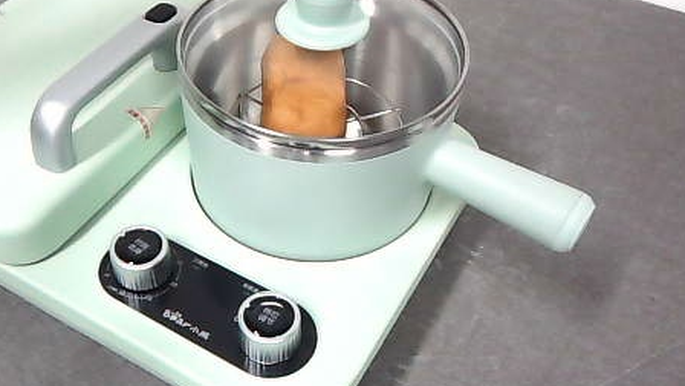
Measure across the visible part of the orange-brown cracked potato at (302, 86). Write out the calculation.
Physical span: about 4.4 cm
Edges: (263, 86), (344, 86)
Span in pixels = 344 - 263 = 81 px
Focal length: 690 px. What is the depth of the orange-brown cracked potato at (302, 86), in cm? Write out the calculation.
Depth = focal length * physical span / span in pixels = 690 * 4.4 / 81 = 37.5 cm
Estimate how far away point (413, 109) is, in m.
0.406
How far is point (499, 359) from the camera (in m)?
0.421
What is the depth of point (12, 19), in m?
0.495
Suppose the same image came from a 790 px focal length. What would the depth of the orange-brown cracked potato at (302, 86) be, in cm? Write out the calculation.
Depth = focal length * physical span / span in pixels = 790 * 4.4 / 81 = 42.9 cm
